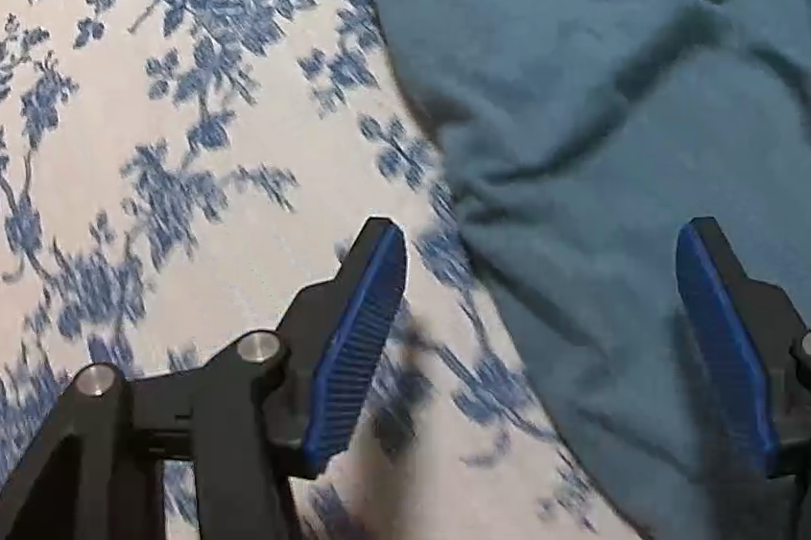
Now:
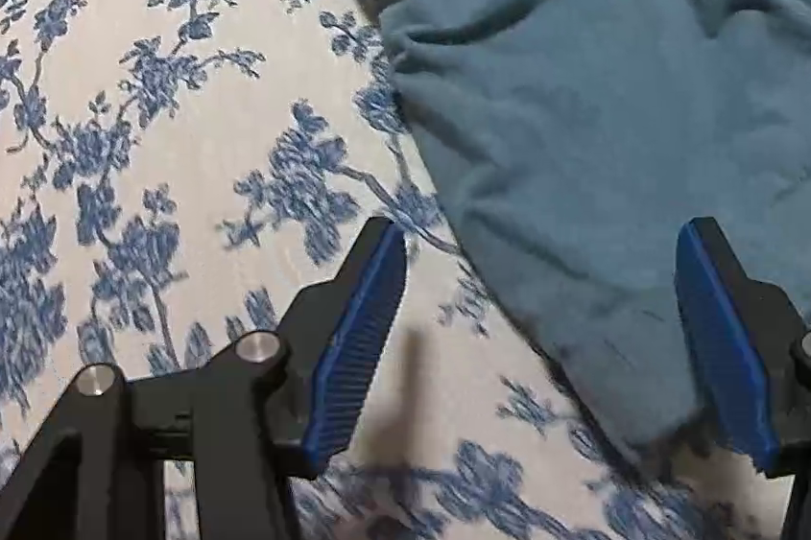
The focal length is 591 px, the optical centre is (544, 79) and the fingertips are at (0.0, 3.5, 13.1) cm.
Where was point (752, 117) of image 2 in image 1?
out of view
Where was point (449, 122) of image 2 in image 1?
[539, 289]
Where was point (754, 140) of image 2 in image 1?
out of view
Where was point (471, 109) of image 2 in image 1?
[565, 271]
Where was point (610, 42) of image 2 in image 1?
[715, 160]
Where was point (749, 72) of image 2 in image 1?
out of view
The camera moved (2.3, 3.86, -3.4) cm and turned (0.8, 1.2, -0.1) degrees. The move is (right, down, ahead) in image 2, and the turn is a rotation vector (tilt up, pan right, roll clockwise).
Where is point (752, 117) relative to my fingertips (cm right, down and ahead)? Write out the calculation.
Match in image 1: out of view, so can't triangulate
Depth by eye: about 17.8 cm
Right of the camera: about 6.6 cm
Down from the camera: about 1.2 cm
From the fingertips = (right, down, depth) - fingertips = (6.6, 1.2, 17.8) - (0.0, 3.5, 13.1) = (6.6, -2.3, 4.7) cm
Would the fingertips close on that exact spot? no
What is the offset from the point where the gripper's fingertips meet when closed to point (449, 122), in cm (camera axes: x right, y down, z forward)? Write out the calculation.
Match in image 1: (539, 289)
Lens distortion: small
Corrected for the turn = (539, 289) rotated by (-0.8, -1.2, 0.1) degrees = (526, 298)
Disparity in y = 298 - 122 = 176 px
Pixels from centre = 298 - 79 = 219 px
Depth = (focal length * move down - pixels from centre * move ahead) / disparity = (591 * 3.86 - 219 * (-3.4)) / 176 = (2281.26 - (-744.6)) / 176 = 3025.86 / 176 = 17.2 cm
Right of the camera = (x - centre x) * depth / focal length = (449 - 544) * 17.2 / 591 = -2.8 cm
Down from the camera = (y - centre y) * depth / focal length = (122 - 79) * 17.2 / 591 = 1.3 cm
From the fingertips = (right, down, depth) - fingertips = (-2.8, 1.3, 17.2) - (0.0, 3.5, 13.1) = (-2.8, -2.2, 4.1) cm
Would the fingertips close on that exact spot? no
